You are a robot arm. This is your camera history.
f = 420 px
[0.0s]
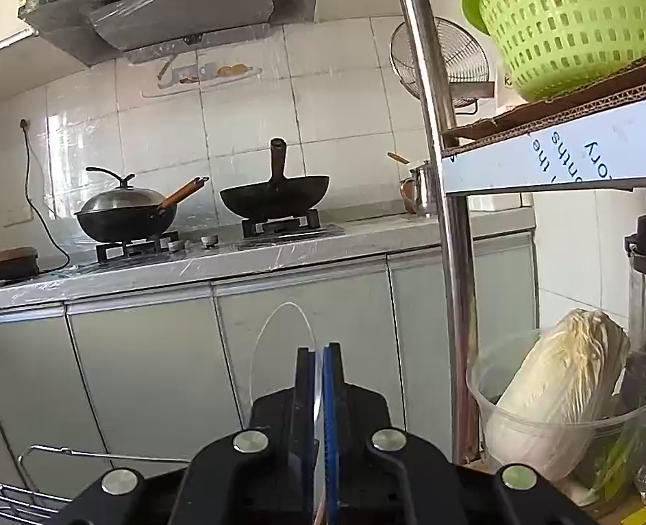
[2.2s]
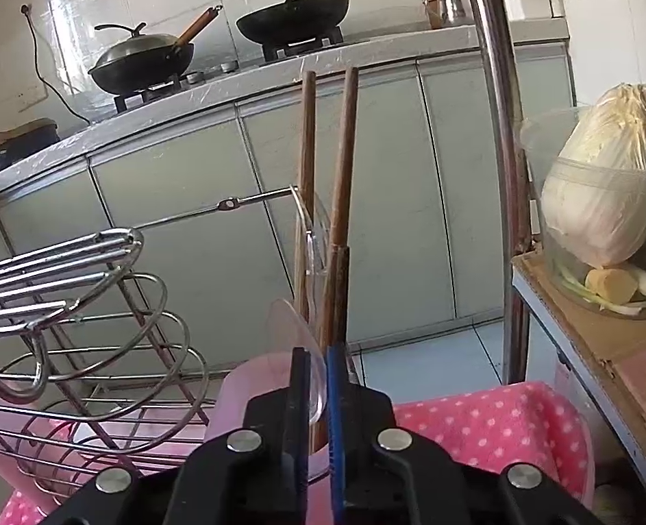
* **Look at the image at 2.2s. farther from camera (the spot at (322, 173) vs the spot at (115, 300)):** the spot at (115, 300)
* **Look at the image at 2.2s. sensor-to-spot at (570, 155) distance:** 330 millimetres
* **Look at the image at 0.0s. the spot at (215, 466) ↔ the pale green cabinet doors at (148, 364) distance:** 965 millimetres
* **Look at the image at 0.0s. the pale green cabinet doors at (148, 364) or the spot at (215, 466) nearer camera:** the spot at (215, 466)
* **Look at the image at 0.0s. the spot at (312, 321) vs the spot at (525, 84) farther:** the spot at (312, 321)
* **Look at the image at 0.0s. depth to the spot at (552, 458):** 324 millimetres
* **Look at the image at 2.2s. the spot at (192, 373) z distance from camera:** 1134 millimetres
